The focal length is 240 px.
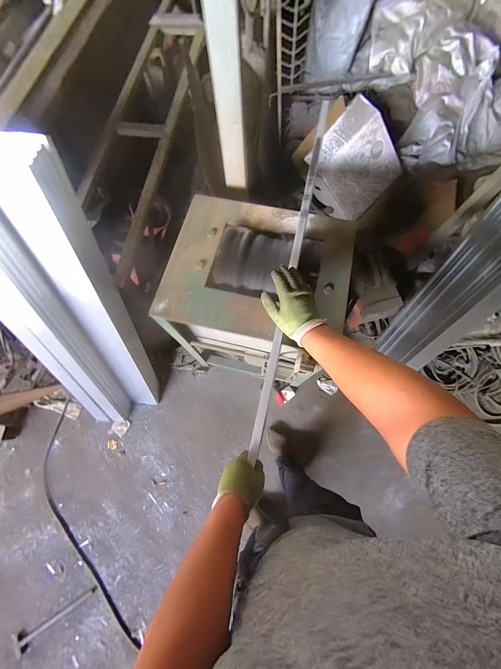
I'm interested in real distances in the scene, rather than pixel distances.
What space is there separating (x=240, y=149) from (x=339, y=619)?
1054 mm

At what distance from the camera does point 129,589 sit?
1087 mm

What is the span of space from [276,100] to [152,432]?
197.1cm

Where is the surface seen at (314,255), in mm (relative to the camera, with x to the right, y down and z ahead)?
(207, -258, 783)

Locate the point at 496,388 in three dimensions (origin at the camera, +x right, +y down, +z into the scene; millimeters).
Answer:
(1293, 283, 1267)

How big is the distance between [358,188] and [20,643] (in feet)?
8.60

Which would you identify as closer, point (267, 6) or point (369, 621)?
point (369, 621)

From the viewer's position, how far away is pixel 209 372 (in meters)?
1.38

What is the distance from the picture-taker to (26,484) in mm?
1181

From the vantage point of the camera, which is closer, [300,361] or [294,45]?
[300,361]

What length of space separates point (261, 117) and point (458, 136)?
3.609ft

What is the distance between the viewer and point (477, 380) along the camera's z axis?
129.0 centimetres

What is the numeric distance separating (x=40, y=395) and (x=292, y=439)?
1.41 m

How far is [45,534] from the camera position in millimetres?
1127

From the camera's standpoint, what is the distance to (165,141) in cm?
106.3

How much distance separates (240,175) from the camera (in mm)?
870

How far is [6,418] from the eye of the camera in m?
1.27

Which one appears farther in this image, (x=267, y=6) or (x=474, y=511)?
(x=267, y=6)

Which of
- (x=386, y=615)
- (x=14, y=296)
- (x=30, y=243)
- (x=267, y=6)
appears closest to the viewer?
(x=386, y=615)

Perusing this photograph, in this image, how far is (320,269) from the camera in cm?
78.0

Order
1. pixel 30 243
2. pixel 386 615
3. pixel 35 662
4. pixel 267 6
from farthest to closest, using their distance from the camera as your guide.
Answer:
1. pixel 267 6
2. pixel 35 662
3. pixel 30 243
4. pixel 386 615

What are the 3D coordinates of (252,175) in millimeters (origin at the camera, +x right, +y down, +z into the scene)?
(12, -1043, 1583)

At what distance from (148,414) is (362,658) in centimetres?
131.3
